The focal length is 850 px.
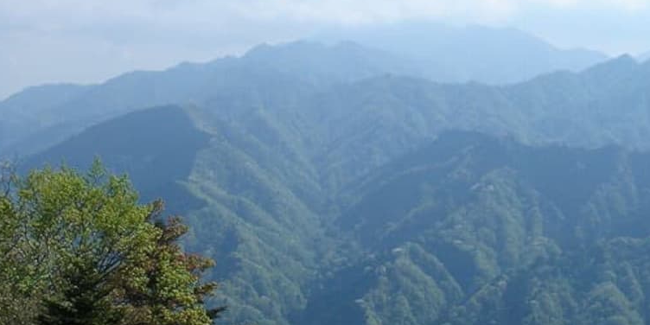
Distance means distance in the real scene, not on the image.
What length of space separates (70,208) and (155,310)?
23.0 feet

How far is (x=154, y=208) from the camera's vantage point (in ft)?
180

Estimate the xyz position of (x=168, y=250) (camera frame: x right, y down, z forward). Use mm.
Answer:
(-9395, 5275, 51432)

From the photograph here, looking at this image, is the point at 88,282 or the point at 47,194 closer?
the point at 88,282

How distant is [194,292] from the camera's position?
2081 inches

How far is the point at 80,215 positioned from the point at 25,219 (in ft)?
12.9

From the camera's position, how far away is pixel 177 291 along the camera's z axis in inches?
1860

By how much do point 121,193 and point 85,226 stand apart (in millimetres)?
2952

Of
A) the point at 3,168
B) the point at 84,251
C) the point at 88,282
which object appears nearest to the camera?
the point at 88,282

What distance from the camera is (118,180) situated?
157ft

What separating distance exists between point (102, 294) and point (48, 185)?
51.3 feet

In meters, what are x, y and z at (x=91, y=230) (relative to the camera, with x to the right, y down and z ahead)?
(-12.29, 3.56, 44.86)

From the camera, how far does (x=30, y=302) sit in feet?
109

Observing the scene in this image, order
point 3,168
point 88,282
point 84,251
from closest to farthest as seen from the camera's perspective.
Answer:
point 88,282 < point 84,251 < point 3,168

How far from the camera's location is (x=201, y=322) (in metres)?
47.7

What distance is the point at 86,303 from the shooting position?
30.8 metres

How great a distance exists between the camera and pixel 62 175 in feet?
151

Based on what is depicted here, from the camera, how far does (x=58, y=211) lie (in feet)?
149

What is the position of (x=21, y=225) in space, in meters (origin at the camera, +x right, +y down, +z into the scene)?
(-16.38, 3.38, 46.03)

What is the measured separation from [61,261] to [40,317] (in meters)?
11.6

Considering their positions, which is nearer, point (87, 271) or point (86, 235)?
point (87, 271)

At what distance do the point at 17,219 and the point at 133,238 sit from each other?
668 centimetres

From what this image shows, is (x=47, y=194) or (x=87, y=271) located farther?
(x=47, y=194)
